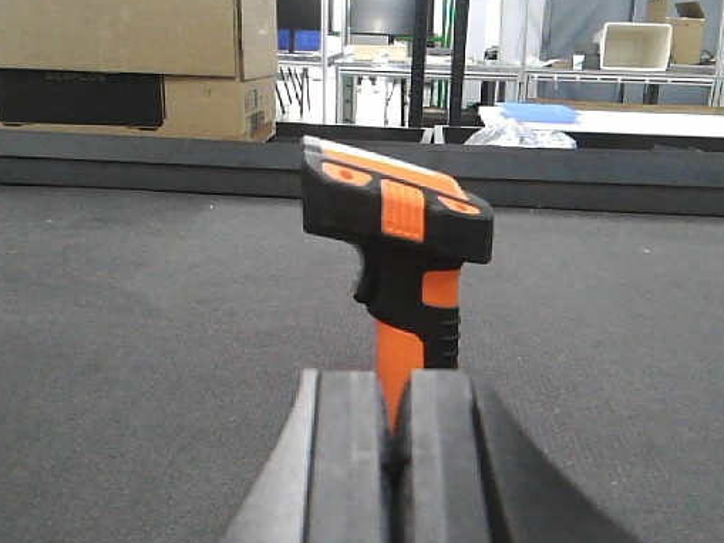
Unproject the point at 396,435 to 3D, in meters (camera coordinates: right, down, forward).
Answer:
(0.005, 0.023, 0.099)

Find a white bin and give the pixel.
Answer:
(633, 43)

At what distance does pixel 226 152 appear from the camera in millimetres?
983

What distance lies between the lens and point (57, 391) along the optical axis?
486 mm

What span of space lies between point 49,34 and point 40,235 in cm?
33.9

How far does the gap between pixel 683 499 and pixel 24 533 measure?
33.7 centimetres

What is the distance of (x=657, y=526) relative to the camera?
0.361 m

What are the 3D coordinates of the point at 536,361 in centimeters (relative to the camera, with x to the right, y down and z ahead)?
(13.3, 6.9, 53.1)

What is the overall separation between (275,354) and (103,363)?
123 millimetres

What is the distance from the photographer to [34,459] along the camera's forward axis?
0.414 m

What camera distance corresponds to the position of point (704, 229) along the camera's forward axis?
877mm

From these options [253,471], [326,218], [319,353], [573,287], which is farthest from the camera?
[573,287]

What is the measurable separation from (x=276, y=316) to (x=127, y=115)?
21.88 inches

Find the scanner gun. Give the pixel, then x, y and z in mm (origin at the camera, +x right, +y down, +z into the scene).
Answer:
(394, 219), at (15, -24, 320)

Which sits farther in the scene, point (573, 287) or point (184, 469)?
point (573, 287)

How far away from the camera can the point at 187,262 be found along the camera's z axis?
732 millimetres

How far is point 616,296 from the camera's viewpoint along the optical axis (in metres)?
0.658

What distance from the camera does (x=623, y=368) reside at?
0.522 m

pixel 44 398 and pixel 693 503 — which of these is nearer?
pixel 693 503
